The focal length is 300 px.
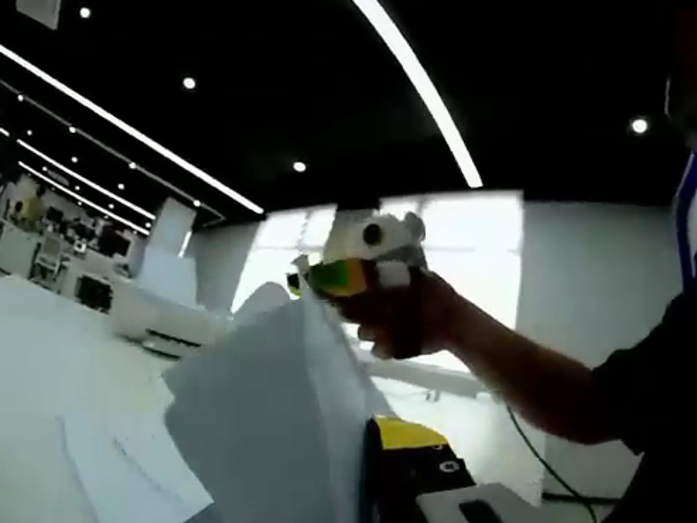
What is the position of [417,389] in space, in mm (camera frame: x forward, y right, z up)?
(1704, 429, -795)

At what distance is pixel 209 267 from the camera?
19.078ft

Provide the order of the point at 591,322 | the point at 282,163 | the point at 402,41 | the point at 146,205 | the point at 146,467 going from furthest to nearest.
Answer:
1. the point at 146,205
2. the point at 282,163
3. the point at 591,322
4. the point at 402,41
5. the point at 146,467

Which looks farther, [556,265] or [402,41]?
[556,265]

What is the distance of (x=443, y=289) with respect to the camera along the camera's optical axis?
1.047 ft

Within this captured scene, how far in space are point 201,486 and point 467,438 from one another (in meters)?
0.653

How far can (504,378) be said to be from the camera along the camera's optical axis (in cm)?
29.4

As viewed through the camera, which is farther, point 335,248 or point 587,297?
point 335,248

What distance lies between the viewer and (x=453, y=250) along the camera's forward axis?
2911 millimetres

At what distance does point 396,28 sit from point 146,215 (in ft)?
22.078

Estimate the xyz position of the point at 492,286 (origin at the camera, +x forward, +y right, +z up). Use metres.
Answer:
(2.515, 1.326, -0.217)

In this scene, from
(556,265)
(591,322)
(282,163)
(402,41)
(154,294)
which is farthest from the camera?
(282,163)

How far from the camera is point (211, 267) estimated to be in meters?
5.761

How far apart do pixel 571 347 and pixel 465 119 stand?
2194mm

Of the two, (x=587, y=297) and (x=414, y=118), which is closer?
(x=587, y=297)

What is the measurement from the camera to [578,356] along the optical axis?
5.894ft

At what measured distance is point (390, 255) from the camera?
1.017 feet

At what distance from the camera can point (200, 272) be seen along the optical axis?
6.043m

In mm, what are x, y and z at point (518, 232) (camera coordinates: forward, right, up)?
(2563, 1645, 302)

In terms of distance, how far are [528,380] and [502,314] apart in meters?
2.394

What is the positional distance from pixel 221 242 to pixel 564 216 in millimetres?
6023

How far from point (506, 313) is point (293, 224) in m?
3.404

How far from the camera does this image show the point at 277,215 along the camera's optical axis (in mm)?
5055
